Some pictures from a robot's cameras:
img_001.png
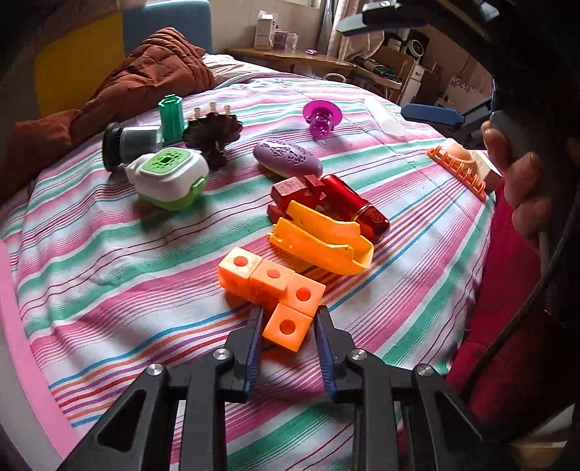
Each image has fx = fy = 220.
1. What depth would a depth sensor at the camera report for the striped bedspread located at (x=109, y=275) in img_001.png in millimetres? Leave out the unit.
123
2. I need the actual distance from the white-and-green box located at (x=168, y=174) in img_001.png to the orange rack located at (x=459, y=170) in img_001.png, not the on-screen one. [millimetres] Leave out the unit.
432
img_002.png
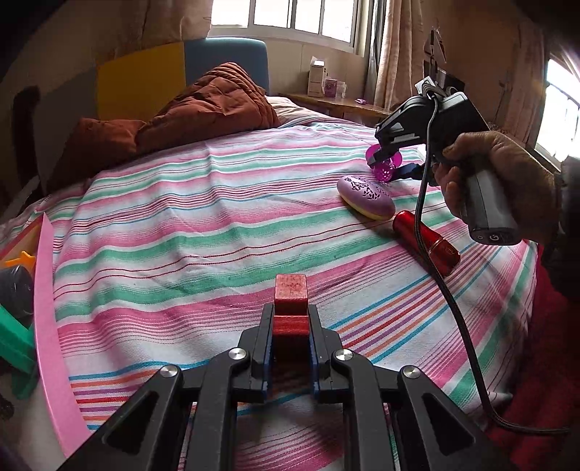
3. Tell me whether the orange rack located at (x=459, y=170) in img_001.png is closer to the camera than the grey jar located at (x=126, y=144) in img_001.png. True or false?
false
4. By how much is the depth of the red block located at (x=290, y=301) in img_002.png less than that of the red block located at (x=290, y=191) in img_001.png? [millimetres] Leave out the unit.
45
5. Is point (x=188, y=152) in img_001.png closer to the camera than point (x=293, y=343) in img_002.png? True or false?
false
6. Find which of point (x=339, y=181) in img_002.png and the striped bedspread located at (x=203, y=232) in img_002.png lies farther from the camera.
point (x=339, y=181) in img_002.png
